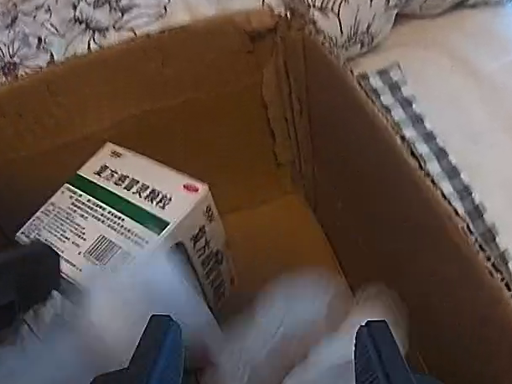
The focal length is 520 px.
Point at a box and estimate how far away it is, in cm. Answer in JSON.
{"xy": [123, 204], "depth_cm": 24.7}
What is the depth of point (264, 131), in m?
0.311
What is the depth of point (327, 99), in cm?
24.7
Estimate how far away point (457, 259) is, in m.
0.160
